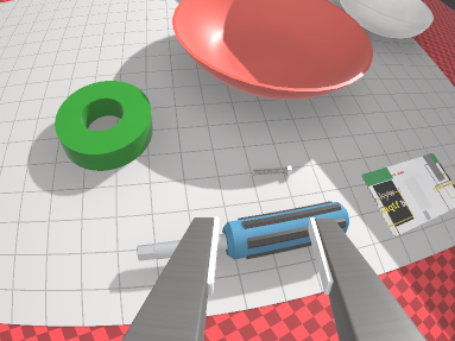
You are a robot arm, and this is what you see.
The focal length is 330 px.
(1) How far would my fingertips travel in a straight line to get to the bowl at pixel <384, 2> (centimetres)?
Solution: 42.9
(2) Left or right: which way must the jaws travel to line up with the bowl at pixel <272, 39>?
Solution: right
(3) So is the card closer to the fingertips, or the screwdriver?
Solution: screwdriver
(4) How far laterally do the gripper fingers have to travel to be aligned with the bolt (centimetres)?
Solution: right by 1.9
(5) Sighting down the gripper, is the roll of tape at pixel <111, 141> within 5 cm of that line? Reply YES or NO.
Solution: NO
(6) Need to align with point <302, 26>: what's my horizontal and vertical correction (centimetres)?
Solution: right by 5.7, up by 5.4
